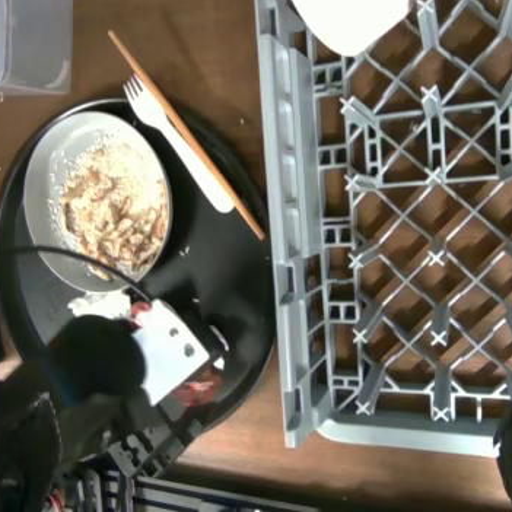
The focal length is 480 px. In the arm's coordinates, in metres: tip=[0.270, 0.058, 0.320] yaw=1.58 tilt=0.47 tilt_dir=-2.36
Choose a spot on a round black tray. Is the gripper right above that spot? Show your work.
Round black tray: at (210, 276)
Where the gripper would land: (410, 255)
Offset right in the picture ≈ -0.190 m
Offset up in the picture ≈ -0.028 m
Picture right, in the arm's axes = (cos(yaw), sin(yaw)) = (cos(1.58), sin(1.58)) = (-0.009, 1.000)
Picture up, in the arm's axes = (-sin(yaw), cos(yaw)) = (-1.000, -0.009)
Move = offset right * picture right + offset up * picture up = -0.190 * (-0.009, 1.000) + (-0.028) * (-1.000, -0.009) = (0.030, -0.190) m
Goal = tip + move = (0.270, 0.058) + (0.030, -0.190) = (0.300, -0.132) m
Distance to move = sqrt(0.030^2 + (-0.190)^2) = 0.192 m
Lined up (within 0.02 m)? 0.192 >= 0.02, so no
